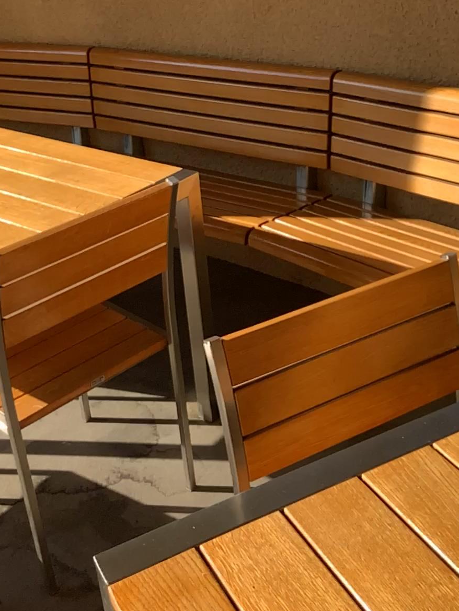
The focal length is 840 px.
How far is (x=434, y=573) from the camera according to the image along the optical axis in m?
0.92

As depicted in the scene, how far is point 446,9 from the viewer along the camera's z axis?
223 cm

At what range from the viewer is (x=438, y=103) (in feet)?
7.39

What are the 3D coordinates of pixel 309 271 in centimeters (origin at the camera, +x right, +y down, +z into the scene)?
(23, -10, 246)

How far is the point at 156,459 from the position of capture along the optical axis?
7.42 feet

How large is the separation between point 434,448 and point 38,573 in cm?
119

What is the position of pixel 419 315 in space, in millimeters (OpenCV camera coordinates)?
(297, 15, 1317)

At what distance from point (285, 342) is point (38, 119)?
2436 millimetres

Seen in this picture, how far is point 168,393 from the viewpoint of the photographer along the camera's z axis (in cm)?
259

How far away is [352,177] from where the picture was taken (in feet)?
8.42

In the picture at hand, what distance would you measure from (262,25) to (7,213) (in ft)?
3.95

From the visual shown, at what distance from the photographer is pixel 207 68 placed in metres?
2.82

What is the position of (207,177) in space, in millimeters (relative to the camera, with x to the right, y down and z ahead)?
(-77, -440, 2876)

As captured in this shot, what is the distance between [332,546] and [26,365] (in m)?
1.10

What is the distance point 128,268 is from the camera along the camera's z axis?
1.75 meters

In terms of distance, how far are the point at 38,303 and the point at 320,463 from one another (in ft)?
2.19

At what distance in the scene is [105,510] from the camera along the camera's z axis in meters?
2.10
